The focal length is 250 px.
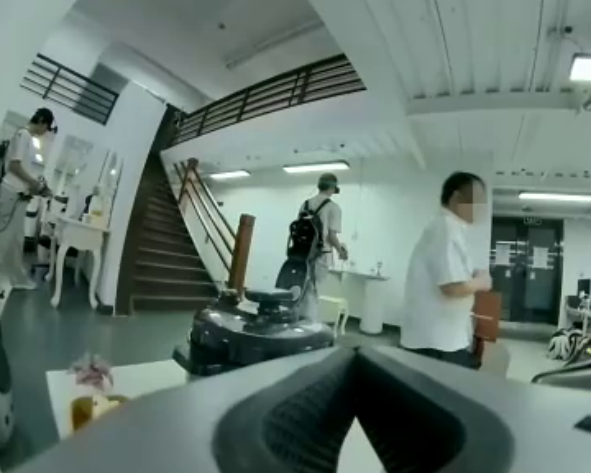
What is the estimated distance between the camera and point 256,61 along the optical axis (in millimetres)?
5721

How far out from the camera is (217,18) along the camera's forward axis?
4.563 metres

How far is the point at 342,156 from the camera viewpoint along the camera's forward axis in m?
4.019

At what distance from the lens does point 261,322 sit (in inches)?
15.20

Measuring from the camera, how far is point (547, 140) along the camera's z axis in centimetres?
184.0

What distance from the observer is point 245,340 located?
13.04 inches

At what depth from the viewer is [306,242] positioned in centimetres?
220.6

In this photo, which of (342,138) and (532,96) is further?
(342,138)

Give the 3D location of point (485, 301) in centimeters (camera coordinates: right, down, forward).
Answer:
(223.0, 82.4, 235.4)

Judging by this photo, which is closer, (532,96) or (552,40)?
(552,40)

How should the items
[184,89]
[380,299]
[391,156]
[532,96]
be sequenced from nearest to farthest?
[532,96]
[380,299]
[391,156]
[184,89]

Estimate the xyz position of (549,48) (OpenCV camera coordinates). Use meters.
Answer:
(1.809, -1.446, 0.924)

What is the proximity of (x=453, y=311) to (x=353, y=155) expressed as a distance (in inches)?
133.13

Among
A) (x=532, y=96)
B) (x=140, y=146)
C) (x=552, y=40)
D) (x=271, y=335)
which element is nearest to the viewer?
(x=271, y=335)

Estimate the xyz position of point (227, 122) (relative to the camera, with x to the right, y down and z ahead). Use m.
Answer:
(-1.357, -2.142, 4.494)

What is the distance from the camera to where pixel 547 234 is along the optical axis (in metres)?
3.545

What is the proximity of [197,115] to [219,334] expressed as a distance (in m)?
6.274

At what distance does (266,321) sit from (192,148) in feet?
17.465

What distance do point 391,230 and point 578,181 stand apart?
3.212 metres

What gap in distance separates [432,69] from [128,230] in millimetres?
3143

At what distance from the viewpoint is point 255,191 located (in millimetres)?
5273

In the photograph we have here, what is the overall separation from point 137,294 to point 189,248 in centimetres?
134.5

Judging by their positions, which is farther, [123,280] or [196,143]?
[196,143]
